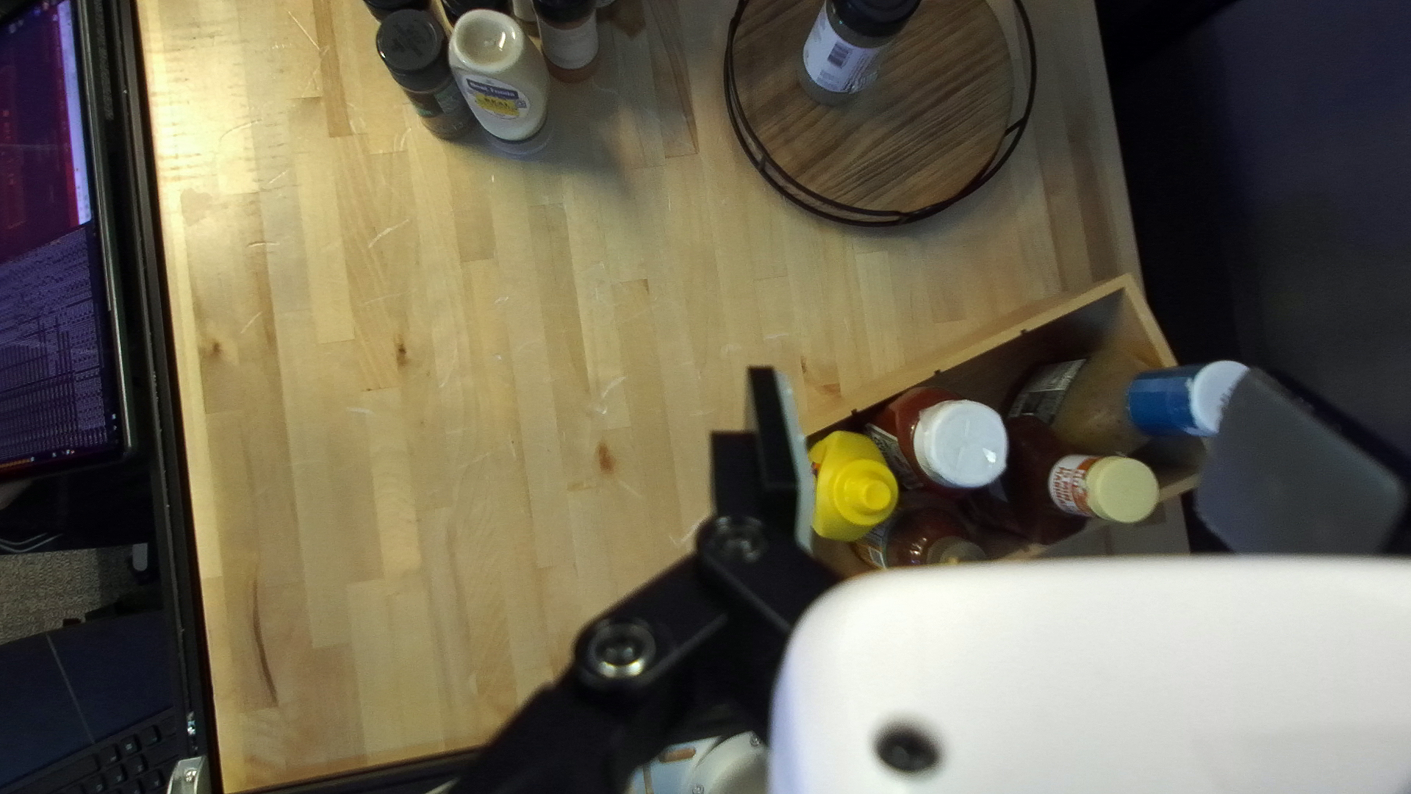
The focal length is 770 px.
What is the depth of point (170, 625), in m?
0.568
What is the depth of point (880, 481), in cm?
46.0
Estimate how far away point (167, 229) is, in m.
0.578
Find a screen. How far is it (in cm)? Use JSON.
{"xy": [51, 237], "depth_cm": 58.0}
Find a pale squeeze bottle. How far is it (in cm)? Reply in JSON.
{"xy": [501, 82], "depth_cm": 48.3}
